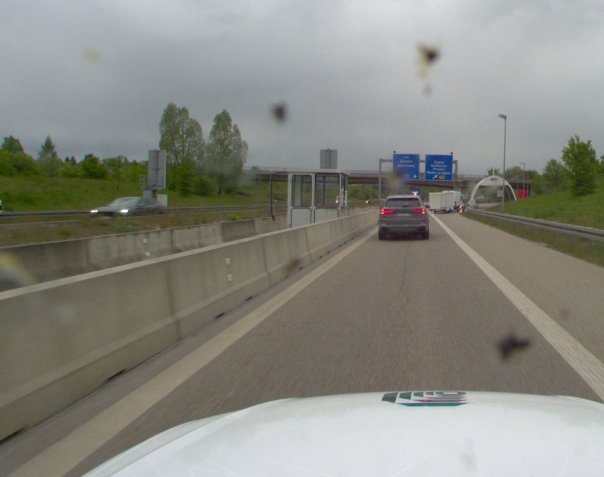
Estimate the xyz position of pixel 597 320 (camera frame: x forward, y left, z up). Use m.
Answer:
(5.80, -3.64, -1.03)

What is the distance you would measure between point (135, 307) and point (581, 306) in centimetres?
552

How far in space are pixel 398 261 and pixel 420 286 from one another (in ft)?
12.7

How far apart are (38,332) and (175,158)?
270 ft

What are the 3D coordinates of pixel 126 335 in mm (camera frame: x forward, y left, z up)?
(5335, 1527, -861)

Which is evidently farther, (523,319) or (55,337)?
(523,319)

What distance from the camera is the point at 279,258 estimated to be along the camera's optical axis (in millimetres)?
10447

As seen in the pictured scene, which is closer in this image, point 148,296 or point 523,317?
point 148,296

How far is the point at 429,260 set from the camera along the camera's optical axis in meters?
12.6

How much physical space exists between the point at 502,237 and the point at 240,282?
14089 mm

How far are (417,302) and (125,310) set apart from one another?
13.0 feet

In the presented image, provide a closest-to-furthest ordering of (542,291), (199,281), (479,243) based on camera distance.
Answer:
(199,281) → (542,291) → (479,243)

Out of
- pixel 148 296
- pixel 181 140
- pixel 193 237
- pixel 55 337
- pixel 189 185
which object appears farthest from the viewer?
pixel 181 140

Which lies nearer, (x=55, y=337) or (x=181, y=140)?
(x=55, y=337)

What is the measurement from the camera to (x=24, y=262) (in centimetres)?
983

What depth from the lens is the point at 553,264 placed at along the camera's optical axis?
10.9 meters

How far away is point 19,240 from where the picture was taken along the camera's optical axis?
1063 cm

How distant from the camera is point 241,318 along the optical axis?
7162 millimetres

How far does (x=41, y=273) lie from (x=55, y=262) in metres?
0.44

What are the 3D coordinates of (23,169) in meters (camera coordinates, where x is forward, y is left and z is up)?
(66.16, 30.16, 8.02)

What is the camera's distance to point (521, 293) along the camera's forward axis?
772cm

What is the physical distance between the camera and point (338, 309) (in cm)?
737

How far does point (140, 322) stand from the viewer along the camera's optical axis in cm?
556
